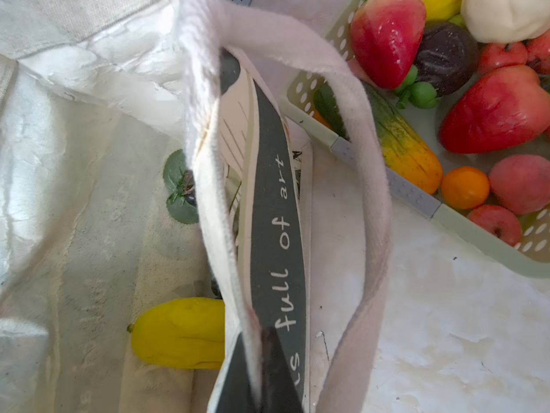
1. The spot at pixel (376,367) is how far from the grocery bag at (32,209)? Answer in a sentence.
Between the grocery bag at (32,209) and the spot at pixel (376,367), the distance is 27.8 cm.
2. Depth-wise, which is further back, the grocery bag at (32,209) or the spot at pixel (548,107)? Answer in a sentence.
Between the grocery bag at (32,209) and the spot at pixel (548,107), the object deeper in the scene is the spot at pixel (548,107).
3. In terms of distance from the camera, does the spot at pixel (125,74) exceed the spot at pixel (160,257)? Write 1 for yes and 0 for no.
0
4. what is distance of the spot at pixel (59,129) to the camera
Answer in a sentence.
The camera's distance to the spot at pixel (59,129) comes out to 17.3 cm.
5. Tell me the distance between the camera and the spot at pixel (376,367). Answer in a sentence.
The spot at pixel (376,367) lies at roughly 26.3 cm from the camera.
